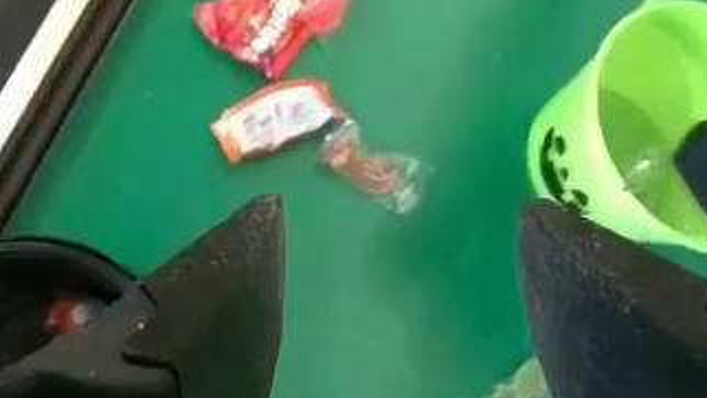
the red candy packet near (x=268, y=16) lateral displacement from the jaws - Left by 59 mm
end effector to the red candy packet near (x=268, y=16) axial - 371 mm
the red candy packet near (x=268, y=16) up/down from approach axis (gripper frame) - Down by 53 mm
